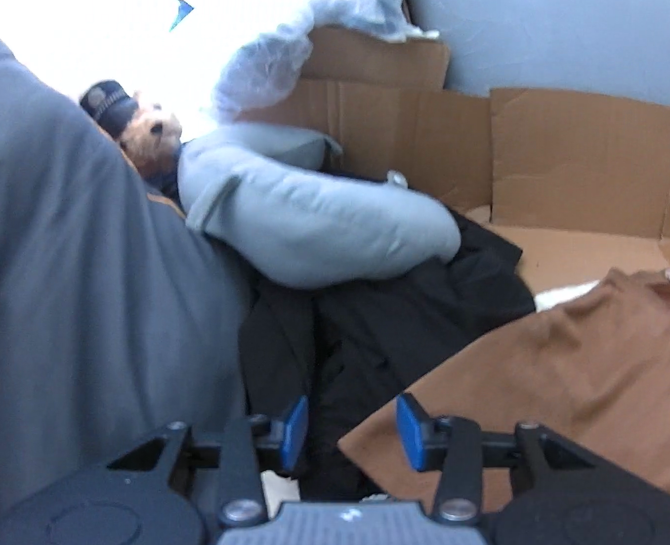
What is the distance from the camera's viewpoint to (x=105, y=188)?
229 mm

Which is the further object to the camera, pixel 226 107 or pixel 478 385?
pixel 226 107

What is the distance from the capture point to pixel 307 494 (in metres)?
0.249

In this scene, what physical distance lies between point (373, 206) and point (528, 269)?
29.5 centimetres

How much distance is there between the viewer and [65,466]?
0.509 feet

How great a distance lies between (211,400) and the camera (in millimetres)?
252

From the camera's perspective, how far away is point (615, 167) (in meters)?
0.398

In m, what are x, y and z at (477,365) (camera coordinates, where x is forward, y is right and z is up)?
(0.252, 0.107, -0.068)

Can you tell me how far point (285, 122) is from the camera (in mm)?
462

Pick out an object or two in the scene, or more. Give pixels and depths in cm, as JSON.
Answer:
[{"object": "dark cap", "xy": [110, 110], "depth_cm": 30.2}, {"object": "pale grey curved pillow", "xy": [315, 219], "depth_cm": 26.3}, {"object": "large grey fabric cushion", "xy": [58, 244], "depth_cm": 18.5}]

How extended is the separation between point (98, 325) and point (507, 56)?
526 mm

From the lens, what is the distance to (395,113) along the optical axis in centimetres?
43.9

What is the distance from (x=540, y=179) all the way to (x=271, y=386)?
461 millimetres

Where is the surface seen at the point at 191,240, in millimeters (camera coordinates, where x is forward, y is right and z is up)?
(282, -117, 28)

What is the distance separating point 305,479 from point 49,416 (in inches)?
7.63

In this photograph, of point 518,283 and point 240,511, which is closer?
point 240,511

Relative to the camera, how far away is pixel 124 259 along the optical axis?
226mm
